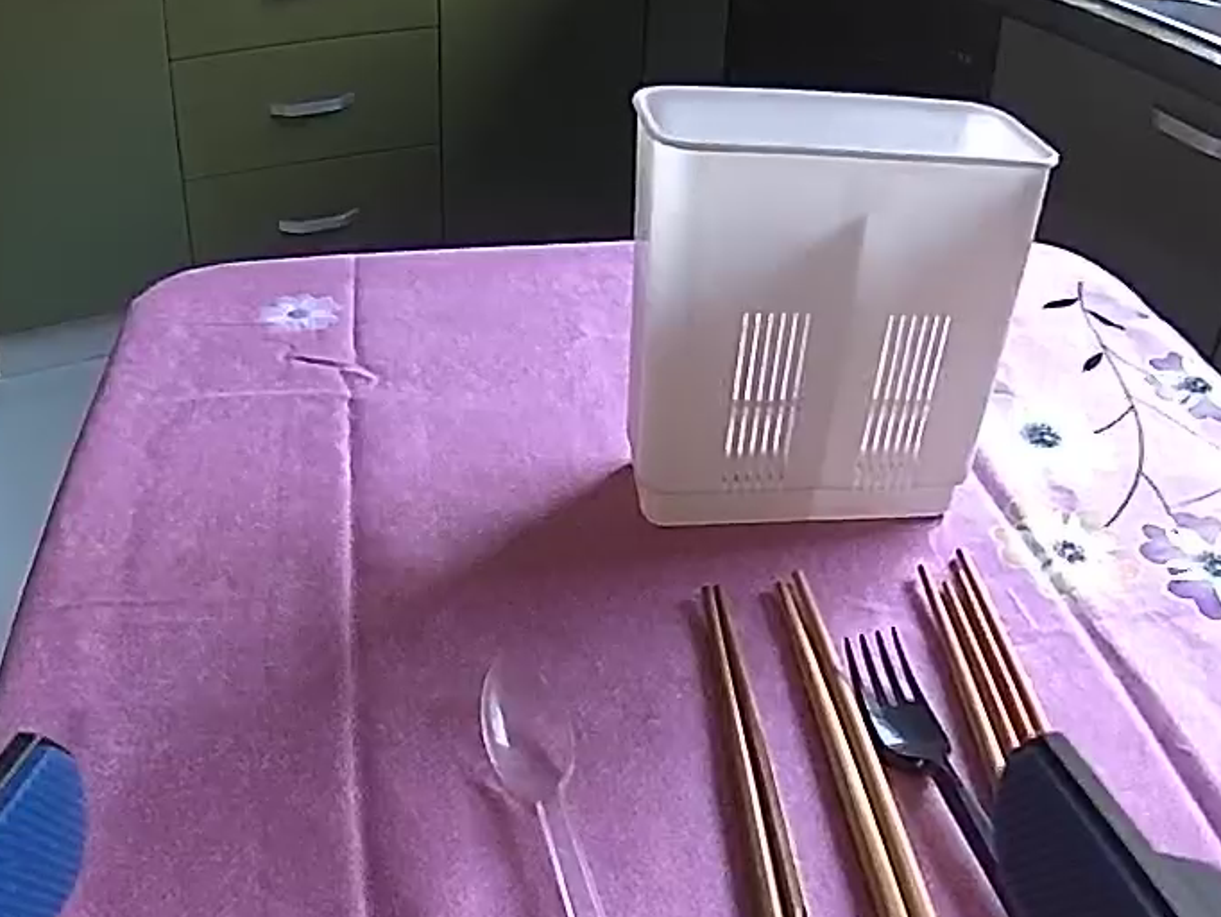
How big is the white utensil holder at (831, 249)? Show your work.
True size ≈ 16.4 cm
Edges: (838, 518), (846, 95)
Size in pixels = √((846 − 838)² + (518 − 95)²) = 423 px
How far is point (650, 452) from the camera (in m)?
0.411
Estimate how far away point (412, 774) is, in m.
0.328
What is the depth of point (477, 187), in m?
2.037
